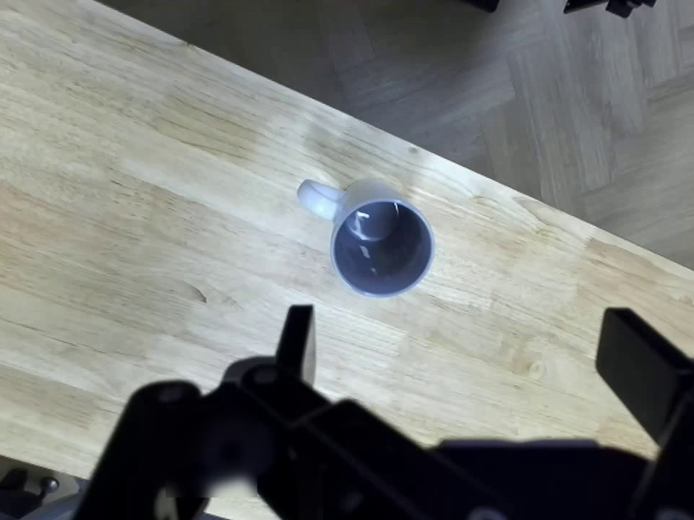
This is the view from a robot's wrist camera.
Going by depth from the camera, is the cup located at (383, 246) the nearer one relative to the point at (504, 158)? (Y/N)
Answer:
Y
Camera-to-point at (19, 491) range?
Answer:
From where the picture was taken, the point at (19, 491) is about 1.351 metres away.
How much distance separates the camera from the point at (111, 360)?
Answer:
The point at (111, 360) is at a depth of 0.591 metres.
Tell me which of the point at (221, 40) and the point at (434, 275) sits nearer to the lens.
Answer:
In the comparison between the point at (221, 40) and the point at (434, 275), the closer to the camera is the point at (434, 275).
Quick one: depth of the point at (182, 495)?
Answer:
The point at (182, 495) is at a depth of 0.094 metres.
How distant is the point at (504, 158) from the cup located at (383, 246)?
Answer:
The straight-line distance between the cup located at (383, 246) and the point at (504, 158) is 0.792 metres.
